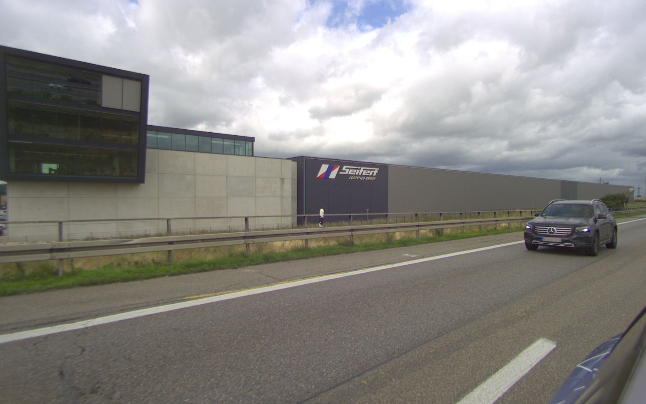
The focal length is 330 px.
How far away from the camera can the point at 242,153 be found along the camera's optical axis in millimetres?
67532

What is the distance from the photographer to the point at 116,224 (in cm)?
5418

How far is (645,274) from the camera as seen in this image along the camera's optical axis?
6848 mm

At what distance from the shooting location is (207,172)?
208 feet

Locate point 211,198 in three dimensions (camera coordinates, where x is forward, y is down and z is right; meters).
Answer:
(63.78, 0.06, -20.38)

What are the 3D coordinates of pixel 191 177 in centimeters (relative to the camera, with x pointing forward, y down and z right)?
(6146, -359, -2331)

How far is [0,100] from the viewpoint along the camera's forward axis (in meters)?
41.7

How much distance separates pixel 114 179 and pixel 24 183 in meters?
11.0

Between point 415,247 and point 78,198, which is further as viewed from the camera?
point 78,198

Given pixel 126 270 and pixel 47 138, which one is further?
pixel 47 138

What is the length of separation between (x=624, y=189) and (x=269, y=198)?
234 ft

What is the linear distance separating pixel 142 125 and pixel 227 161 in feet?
56.9

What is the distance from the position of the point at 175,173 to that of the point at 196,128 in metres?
12.1

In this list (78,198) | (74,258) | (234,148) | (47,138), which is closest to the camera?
(74,258)

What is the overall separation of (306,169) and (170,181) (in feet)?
97.4

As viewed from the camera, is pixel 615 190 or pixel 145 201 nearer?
pixel 145 201

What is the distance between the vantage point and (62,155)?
2691 inches

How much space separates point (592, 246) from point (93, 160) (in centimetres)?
8268

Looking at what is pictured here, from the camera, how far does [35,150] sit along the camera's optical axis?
66439 mm

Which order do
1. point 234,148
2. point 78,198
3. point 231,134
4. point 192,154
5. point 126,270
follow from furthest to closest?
point 231,134 > point 234,148 > point 192,154 > point 78,198 > point 126,270

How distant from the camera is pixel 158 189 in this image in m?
58.0

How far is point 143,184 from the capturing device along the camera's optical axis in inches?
2225

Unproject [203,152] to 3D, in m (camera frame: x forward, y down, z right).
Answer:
(62.63, -8.23, -21.62)
